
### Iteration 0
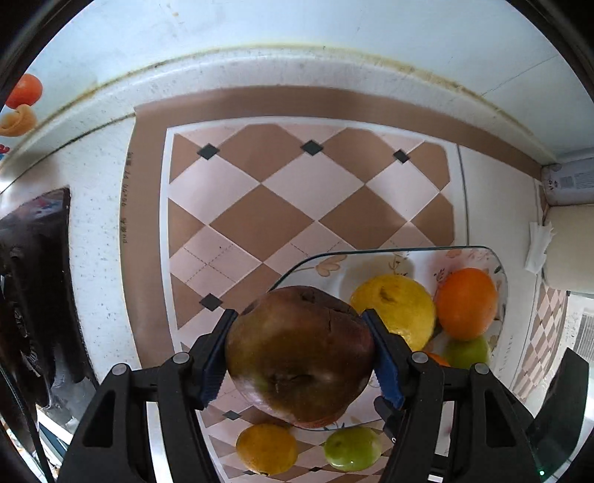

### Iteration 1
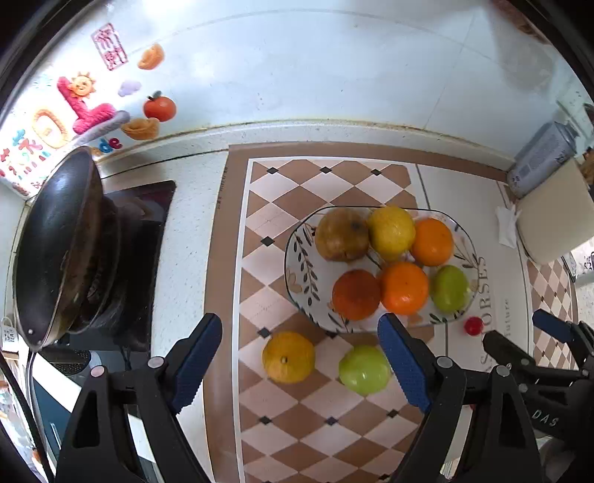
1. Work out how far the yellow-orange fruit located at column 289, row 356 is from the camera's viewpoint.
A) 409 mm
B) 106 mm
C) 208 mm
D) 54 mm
C) 208 mm
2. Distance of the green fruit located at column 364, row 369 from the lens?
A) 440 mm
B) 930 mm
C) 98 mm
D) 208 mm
D) 208 mm
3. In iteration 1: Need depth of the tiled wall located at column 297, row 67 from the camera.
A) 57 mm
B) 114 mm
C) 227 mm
C) 227 mm
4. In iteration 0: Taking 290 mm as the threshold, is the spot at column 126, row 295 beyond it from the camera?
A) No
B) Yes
A) No
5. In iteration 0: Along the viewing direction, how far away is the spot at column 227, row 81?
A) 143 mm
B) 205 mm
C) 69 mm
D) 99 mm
A) 143 mm
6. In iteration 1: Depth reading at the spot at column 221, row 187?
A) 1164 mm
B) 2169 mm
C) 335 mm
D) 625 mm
C) 335 mm
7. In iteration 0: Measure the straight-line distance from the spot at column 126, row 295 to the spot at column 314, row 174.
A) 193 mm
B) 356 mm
A) 193 mm
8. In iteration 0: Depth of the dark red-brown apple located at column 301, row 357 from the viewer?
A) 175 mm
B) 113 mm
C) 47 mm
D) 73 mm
D) 73 mm
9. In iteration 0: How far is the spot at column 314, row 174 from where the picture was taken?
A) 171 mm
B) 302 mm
A) 171 mm
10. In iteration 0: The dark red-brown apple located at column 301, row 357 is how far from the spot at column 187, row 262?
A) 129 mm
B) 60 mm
A) 129 mm
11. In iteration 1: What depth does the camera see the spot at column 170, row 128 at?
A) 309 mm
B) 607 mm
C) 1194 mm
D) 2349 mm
A) 309 mm
